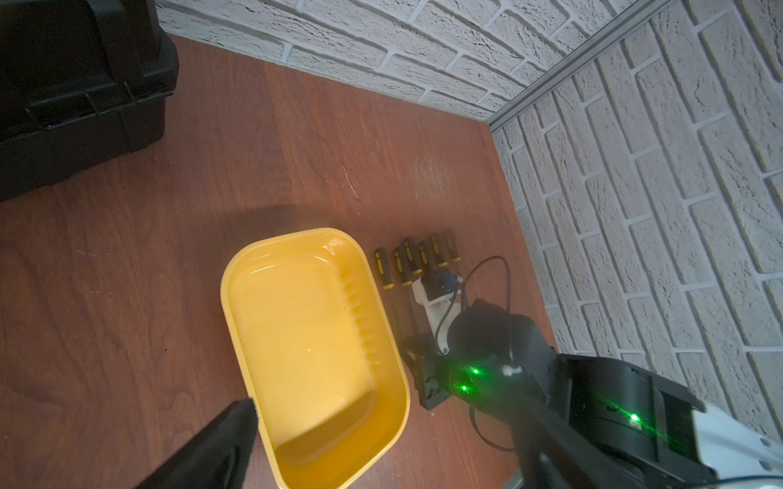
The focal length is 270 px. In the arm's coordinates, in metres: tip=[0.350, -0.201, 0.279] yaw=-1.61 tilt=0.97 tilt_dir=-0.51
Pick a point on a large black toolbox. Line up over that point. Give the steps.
Large black toolbox: at (88, 55)
Going straight down, the gripper lands at: (254, 374)
Offset right in the image ≈ -0.155 m
Offset up in the image ≈ 0.197 m
Image right, in the arm's axes = (cos(yaw), sin(yaw)) = (cos(-1.61), sin(-1.61)) = (-0.039, -0.999)
Image up, in the arm's axes = (-sin(yaw), cos(yaw)) = (0.999, -0.039)
Move = offset right × image right + offset up × image up = -0.155 × (-0.039, -0.999) + 0.197 × (0.999, -0.039) = (0.203, 0.147) m
New position = tip + move = (0.350, -0.201) + (0.203, 0.147) = (0.553, -0.054) m
Length of the move = √(0.203² + 0.147²) = 0.251 m
Lined up to begin with (within 0.02 m)? 0.251 ≥ 0.02, so no
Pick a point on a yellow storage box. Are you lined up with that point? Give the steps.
Yellow storage box: at (303, 308)
Going straight down, the gripper lands at: (254, 374)
Offset right in the image ≈ 0.046 m
Offset up in the image ≈ 0.072 m
Image right, in the arm's axes = (cos(yaw), sin(yaw)) = (cos(-1.61), sin(-1.61)) = (-0.039, -0.999)
Image up, in the arm's axes = (-sin(yaw), cos(yaw)) = (0.999, -0.039)
Move = offset right × image right + offset up × image up = 0.046 × (-0.039, -0.999) + 0.072 × (0.999, -0.039) = (0.070, -0.049) m
New position = tip + move = (0.350, -0.201) + (0.070, -0.049) = (0.420, -0.250) m
Length of the move = √(0.070² + (-0.049)²) = 0.085 m
Lined up (within 0.02 m)? 0.085 ≥ 0.02, so no
